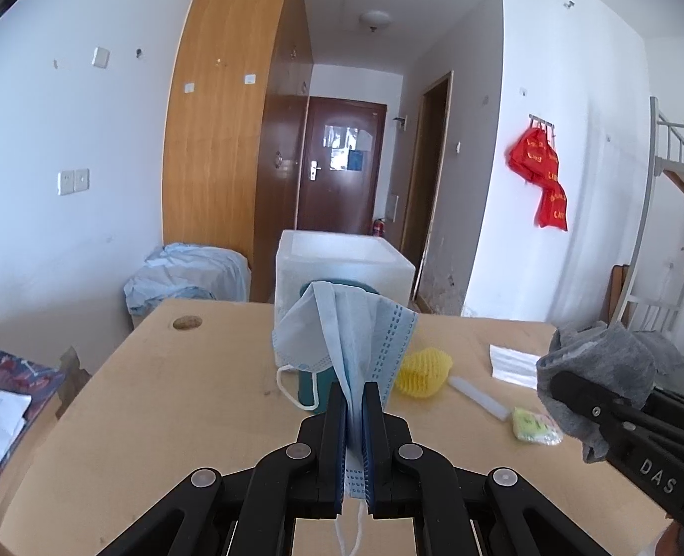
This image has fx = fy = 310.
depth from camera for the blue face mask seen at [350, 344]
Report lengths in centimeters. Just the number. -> 11.4
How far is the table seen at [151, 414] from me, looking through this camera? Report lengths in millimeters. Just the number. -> 294
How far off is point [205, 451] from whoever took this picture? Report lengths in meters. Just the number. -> 0.263
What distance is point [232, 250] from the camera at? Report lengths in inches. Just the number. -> 66.2
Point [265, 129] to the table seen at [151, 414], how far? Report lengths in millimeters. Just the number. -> 1689
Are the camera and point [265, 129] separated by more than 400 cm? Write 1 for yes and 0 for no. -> 0
